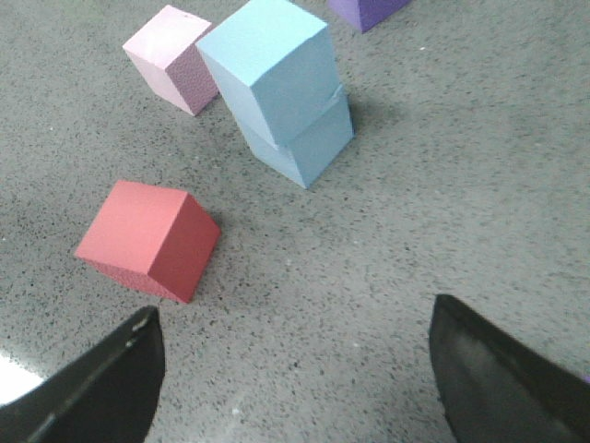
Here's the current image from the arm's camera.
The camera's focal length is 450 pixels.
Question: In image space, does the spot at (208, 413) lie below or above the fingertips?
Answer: The spot at (208, 413) appears below the fingertips in the picture.

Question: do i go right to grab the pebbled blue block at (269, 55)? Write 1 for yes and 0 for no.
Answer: 0

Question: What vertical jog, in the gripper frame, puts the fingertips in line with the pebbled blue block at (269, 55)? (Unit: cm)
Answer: It's 6.2 cm up in the gripper's frame.

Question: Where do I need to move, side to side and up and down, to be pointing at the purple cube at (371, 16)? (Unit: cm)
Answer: 6.7 cm right and 9.1 cm up, roughly.

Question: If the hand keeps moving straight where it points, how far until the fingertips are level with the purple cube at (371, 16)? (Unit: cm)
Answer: 35.7 cm.

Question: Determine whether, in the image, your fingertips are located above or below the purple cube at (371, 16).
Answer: In the image, the fingertips are below the purple cube at (371, 16).

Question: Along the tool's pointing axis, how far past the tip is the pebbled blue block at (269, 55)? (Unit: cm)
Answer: About 18.0 cm along the axis.

